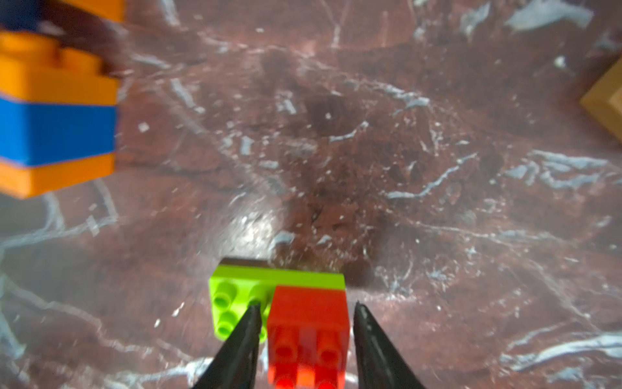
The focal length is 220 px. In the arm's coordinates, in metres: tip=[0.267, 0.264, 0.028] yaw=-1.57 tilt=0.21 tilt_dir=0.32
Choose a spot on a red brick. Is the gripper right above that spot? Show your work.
Red brick: pixel (308, 323)
Spot straight below the gripper: (307, 315)
Offset right in the picture ~ 0.002 m
Offset up in the picture ~ 0.008 m (measured in the arm's xy plane; from this camera angle, the point appears below the landing spot)
Picture right, in the arm's axes = (cos(yaw), sin(yaw)) = (cos(-1.57), sin(-1.57)) = (0.001, -1.000)
Picture up, in the arm's axes = (-sin(yaw), cos(yaw)) = (1.000, 0.001)
Move = offset right * picture right + offset up * picture up = 0.002 * (0.001, -1.000) + 0.008 * (1.000, 0.001) = (0.008, -0.002) m
Target = tip + move = (0.267, 0.264) + (0.008, -0.002) = (0.275, 0.262) m
Length of the move = sqrt(0.008**2 + (-0.002)**2) = 0.008 m
Lined up (within 0.02 m)? 0.008 < 0.02, so yes
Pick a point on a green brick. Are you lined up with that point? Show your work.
Green brick: pixel (232, 296)
Spot straight below the gripper: (307, 315)
Offset right in the picture ~ -0.035 m
Offset up in the picture ~ 0.004 m
Picture right, in the arm's axes = (cos(yaw), sin(yaw)) = (cos(-1.57), sin(-1.57)) = (0.001, -1.000)
Picture up, in the arm's axes = (-sin(yaw), cos(yaw)) = (1.000, 0.001)
Move = offset right * picture right + offset up * picture up = -0.035 * (0.001, -1.000) + 0.004 * (1.000, 0.001) = (0.004, 0.035) m
Target = tip + move = (0.267, 0.264) + (0.004, 0.035) = (0.271, 0.299) m
Length of the move = sqrt(0.004**2 + 0.035**2) = 0.035 m
Lined up (within 0.02 m)? 0.035 >= 0.02, so no
